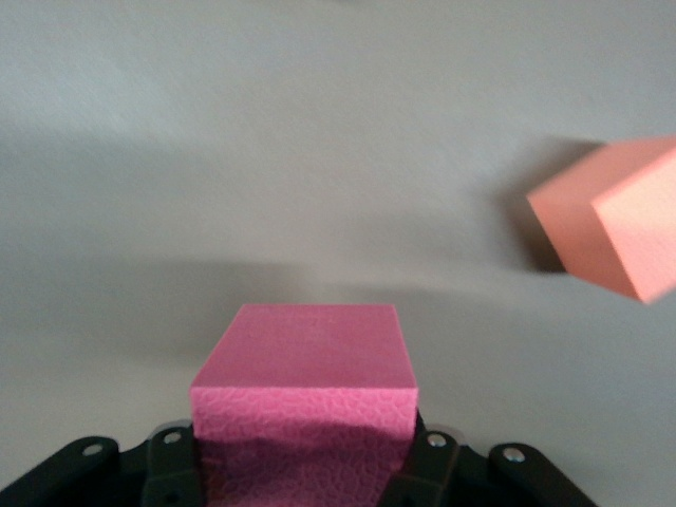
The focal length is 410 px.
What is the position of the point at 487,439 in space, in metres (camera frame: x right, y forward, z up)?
(0.102, 0.283, -0.127)

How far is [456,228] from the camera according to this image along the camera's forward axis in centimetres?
25.0

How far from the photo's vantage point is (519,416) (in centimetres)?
28.1

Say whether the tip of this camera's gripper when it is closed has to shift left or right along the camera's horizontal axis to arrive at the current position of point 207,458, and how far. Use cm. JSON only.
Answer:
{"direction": "left", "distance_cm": 2.8}

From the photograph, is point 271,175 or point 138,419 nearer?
point 271,175

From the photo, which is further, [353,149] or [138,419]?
[138,419]

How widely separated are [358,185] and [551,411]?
206mm

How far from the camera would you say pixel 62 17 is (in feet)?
0.697

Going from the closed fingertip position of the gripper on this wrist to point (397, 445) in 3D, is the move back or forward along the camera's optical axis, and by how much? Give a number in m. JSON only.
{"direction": "back", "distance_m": 0.053}

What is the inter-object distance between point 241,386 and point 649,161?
19.9cm

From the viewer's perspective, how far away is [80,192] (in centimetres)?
23.1

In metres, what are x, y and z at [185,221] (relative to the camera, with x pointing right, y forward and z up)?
(-0.091, 0.238, 0.021)

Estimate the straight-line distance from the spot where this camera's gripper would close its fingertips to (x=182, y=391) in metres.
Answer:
0.135

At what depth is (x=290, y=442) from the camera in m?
0.110

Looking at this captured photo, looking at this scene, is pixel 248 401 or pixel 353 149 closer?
pixel 248 401

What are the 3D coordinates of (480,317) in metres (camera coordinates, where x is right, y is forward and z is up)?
(0.089, 0.263, -0.038)

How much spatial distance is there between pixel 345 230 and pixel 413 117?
0.076m

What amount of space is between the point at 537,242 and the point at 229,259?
0.190 m

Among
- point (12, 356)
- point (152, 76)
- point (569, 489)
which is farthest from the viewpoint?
point (12, 356)

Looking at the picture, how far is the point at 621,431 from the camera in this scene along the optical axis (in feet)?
0.947

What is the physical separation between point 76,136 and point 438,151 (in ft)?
0.671

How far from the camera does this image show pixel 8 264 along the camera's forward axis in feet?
0.778

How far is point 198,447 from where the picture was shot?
0.114 meters

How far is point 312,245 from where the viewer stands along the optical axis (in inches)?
9.69

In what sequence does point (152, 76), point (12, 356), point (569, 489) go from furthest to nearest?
1. point (12, 356)
2. point (152, 76)
3. point (569, 489)

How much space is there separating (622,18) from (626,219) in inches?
5.19

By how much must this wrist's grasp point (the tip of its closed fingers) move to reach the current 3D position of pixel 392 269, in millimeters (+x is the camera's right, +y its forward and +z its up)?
(42, 88, 55)
